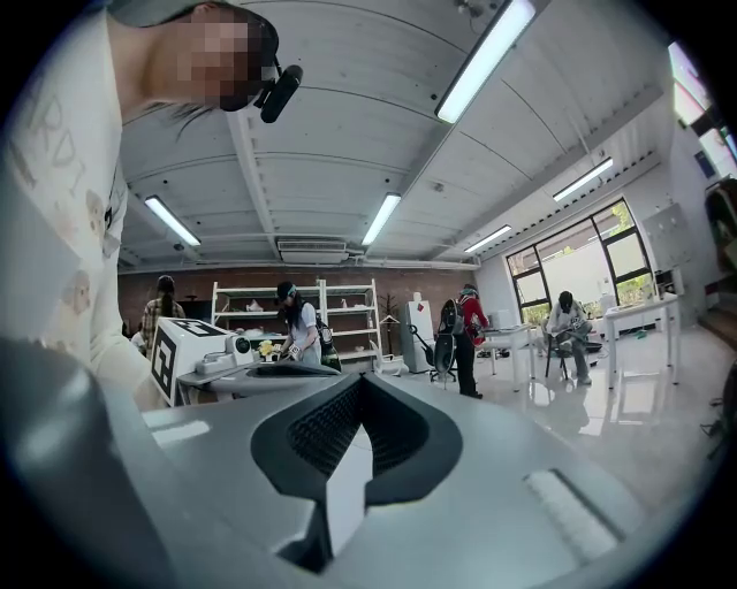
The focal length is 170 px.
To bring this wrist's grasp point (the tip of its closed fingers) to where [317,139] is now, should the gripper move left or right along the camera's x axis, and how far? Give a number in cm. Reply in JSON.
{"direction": "left", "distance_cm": 47.4}

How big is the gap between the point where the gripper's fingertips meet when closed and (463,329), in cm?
200.7

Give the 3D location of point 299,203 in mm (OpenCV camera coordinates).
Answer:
(-947, -1278, 2327)

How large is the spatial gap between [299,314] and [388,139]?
2.051 meters

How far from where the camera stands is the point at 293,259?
11.345 ft

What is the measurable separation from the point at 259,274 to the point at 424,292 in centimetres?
402.9

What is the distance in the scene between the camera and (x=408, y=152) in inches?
65.55

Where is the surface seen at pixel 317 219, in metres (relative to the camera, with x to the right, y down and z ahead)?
(-0.797, -1.195, 2.774)

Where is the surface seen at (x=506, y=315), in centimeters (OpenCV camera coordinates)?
(187.6, 34.3, 193.5)

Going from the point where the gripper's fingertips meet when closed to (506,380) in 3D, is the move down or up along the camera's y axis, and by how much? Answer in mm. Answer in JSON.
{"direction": "down", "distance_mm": 1261}

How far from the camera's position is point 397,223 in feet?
10.167

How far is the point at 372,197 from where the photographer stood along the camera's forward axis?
7.887 ft

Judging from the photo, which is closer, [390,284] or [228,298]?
[228,298]

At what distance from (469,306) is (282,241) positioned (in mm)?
3157

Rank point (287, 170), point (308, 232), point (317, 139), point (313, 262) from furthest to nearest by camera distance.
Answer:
point (313, 262) > point (308, 232) > point (287, 170) > point (317, 139)

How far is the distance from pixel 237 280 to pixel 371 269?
10.255ft

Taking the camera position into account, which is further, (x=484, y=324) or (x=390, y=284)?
(x=390, y=284)

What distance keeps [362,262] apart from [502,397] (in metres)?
3.532

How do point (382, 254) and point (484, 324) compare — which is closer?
point (484, 324)

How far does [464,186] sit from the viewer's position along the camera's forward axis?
7.161ft

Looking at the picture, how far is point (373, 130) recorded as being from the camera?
4.555 feet

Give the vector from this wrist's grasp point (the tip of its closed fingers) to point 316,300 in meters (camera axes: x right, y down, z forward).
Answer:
(-1.018, 0.177, 3.504)

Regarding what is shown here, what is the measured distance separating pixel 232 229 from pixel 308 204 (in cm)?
151.7

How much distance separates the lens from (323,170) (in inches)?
72.45

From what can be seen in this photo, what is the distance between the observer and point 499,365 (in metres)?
2.670

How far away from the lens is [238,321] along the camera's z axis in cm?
309.0

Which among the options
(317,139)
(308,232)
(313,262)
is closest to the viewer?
(317,139)
